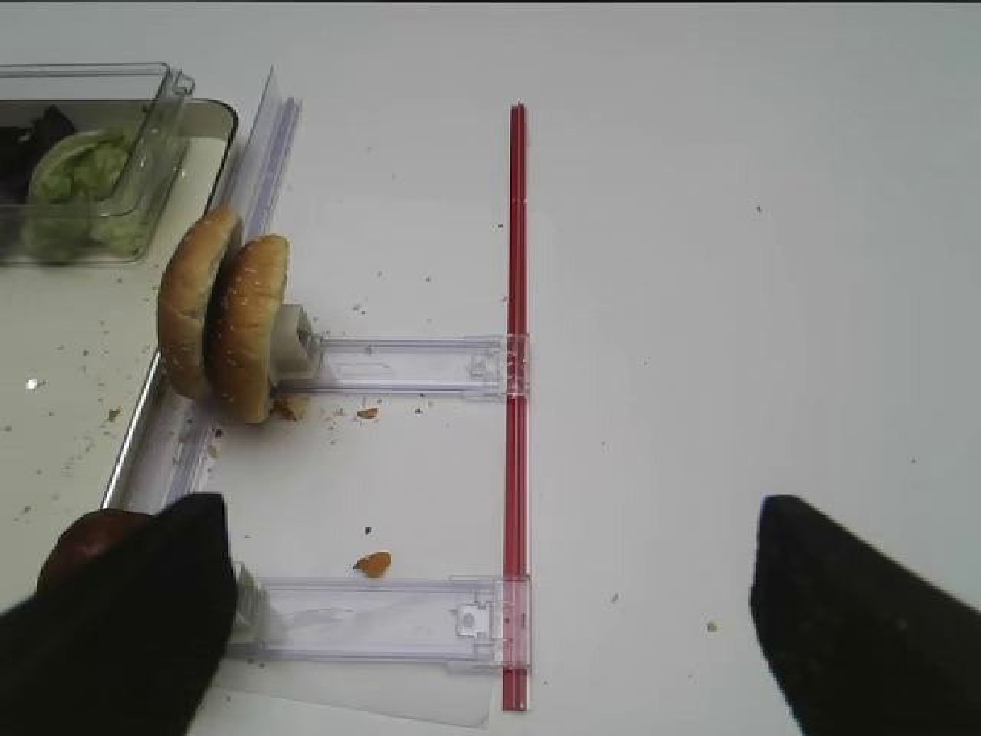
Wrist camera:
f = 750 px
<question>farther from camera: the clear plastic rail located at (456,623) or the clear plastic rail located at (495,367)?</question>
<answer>The clear plastic rail located at (495,367) sits farther back.</answer>
